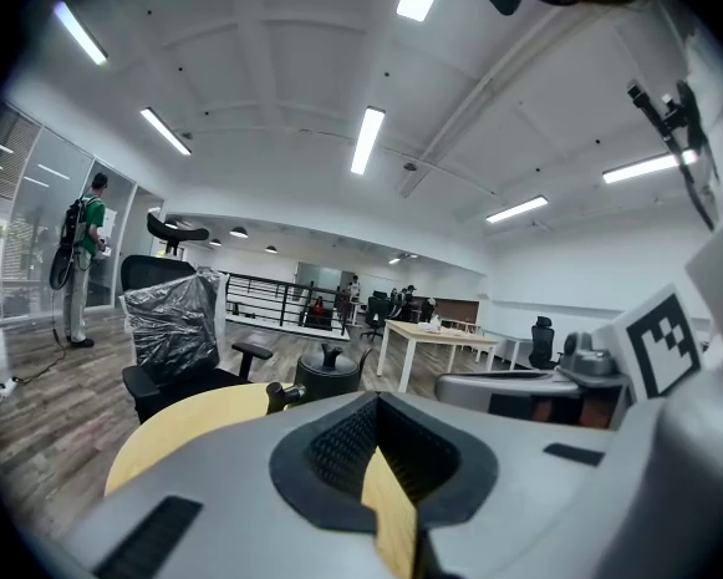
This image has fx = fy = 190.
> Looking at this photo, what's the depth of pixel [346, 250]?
It's roughly 5083 mm from the lens.
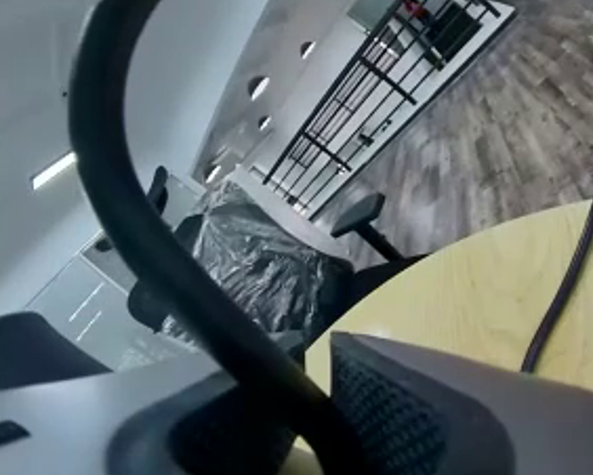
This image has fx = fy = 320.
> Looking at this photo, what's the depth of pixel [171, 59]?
It's roughly 3583 mm from the lens.
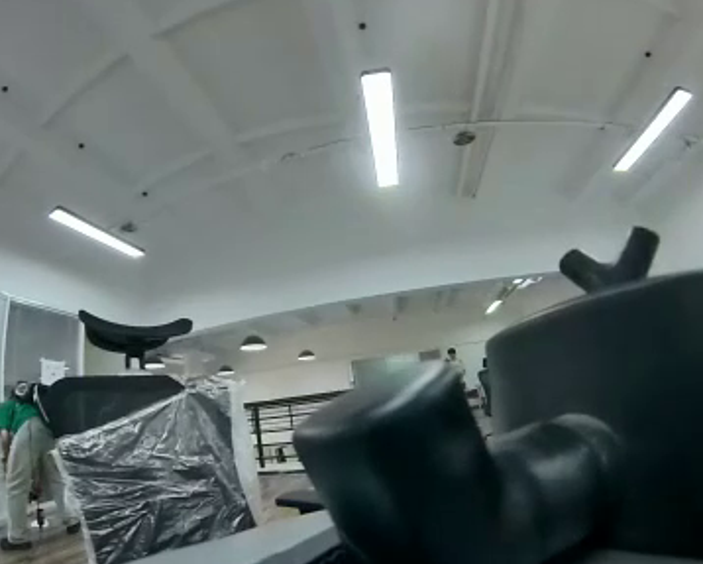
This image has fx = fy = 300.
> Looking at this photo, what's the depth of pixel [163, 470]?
It's roughly 566 mm from the lens.
